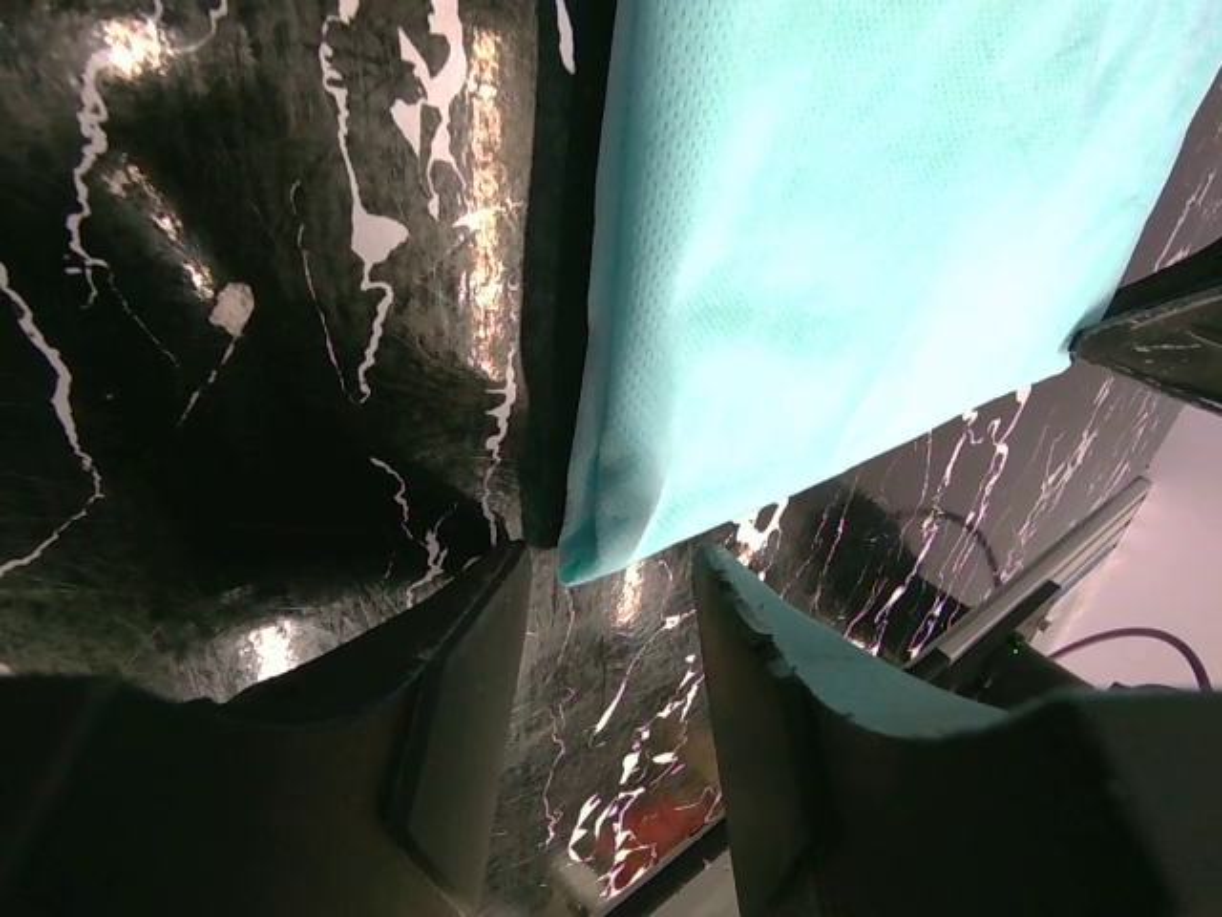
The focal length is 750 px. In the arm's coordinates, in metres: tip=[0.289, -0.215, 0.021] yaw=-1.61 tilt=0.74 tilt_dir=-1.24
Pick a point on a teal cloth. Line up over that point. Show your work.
Teal cloth: pixel (867, 214)
Where the gripper would land: (598, 557)
Gap right in the image ≈ 0.073 m
Gap up in the image ≈ 0.056 m
Image right, in the arm's axes = (cos(yaw), sin(yaw)) = (cos(-1.61), sin(-1.61)) = (-0.039, -0.999)
Image up, in the arm's axes = (-sin(yaw), cos(yaw)) = (0.999, -0.039)
Move = gap right * image right + gap up * image up = 0.073 * (-0.039, -0.999) + 0.056 * (0.999, -0.039) = (0.053, -0.075) m
Goal = tip + move = (0.289, -0.215) + (0.053, -0.075) = (0.342, -0.290) m
Length of the move = sqrt(0.053^2 + (-0.075)^2) = 0.092 m
Lined up to begin with (within 0.02 m)? 0.092 >= 0.02, so no
